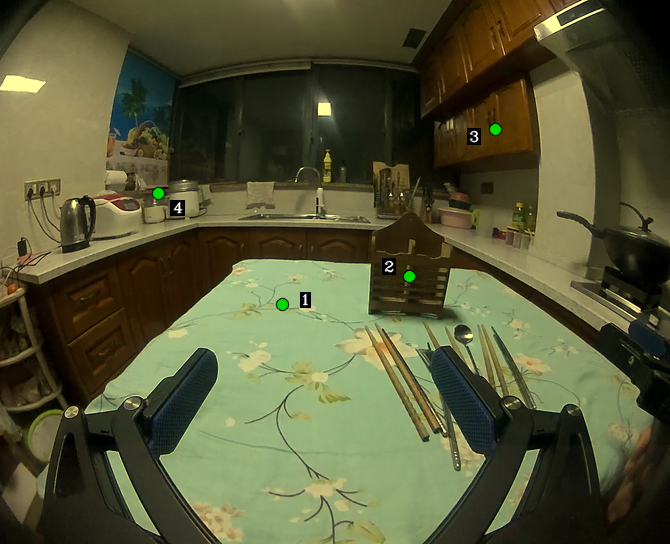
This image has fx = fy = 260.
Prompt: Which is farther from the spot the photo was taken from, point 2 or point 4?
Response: point 4

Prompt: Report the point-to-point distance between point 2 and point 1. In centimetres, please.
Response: about 24.1 cm

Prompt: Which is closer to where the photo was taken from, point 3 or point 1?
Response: point 1

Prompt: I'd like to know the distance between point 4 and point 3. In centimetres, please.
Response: about 225.0 cm

